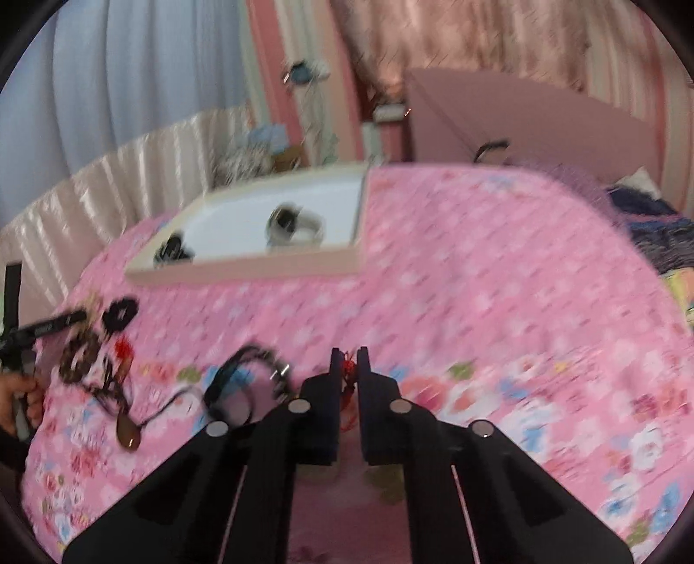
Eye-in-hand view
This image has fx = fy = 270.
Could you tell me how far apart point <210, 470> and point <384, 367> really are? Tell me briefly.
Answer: 12.7 centimetres
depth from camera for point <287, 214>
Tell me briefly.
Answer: 27.3 centimetres, roughly.
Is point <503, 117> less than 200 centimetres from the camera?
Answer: Yes
